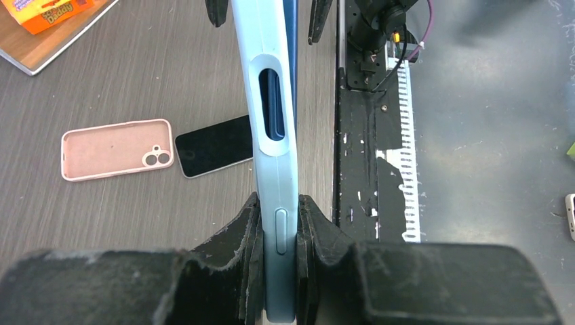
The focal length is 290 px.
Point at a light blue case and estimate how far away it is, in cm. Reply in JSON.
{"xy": [258, 13], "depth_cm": 6.9}
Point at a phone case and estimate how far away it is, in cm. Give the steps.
Position in the image: (125, 148)
Edges: (61, 157), (172, 141)
Size in the image = sqrt((172 - 61)^2 + (157 - 141)^2) = 112 px
True size ≈ 15.5 cm
Depth = focal length * true size / size in the image = 290 * 15.5 / 112 = 40.1 cm
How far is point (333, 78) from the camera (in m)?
0.505
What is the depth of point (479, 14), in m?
0.580
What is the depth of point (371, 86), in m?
0.500
